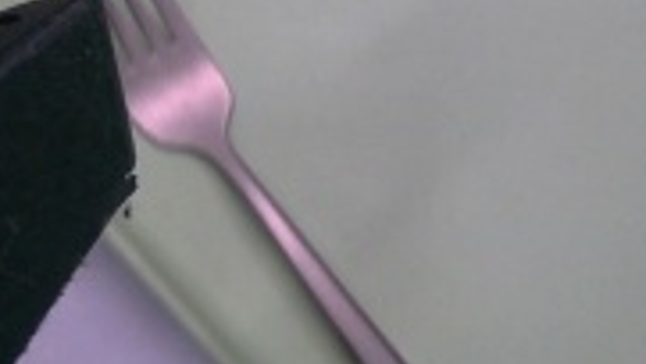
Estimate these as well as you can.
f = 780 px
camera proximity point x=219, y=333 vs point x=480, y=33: point x=219, y=333
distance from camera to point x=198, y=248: 184 millimeters
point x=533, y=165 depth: 196 millimeters
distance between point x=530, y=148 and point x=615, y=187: 25 millimeters
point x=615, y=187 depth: 196 millimeters
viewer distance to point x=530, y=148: 197 millimeters
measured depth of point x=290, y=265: 184 millimeters
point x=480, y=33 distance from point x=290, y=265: 81 millimeters
